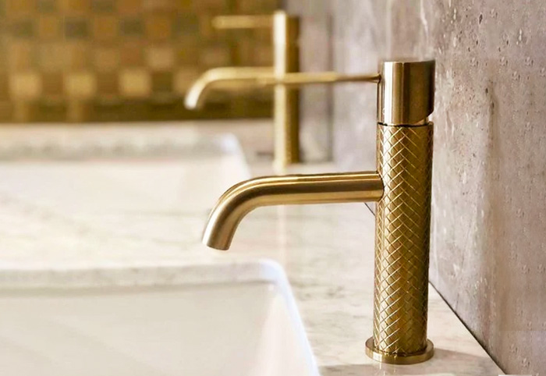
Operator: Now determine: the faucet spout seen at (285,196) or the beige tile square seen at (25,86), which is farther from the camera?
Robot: beige tile square
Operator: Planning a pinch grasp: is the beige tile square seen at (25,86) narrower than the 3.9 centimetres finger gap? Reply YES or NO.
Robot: NO.
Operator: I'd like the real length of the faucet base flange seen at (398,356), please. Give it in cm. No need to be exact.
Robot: 4
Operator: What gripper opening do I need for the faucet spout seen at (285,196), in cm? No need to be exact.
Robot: 2
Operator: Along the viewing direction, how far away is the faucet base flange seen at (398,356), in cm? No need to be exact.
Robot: 92
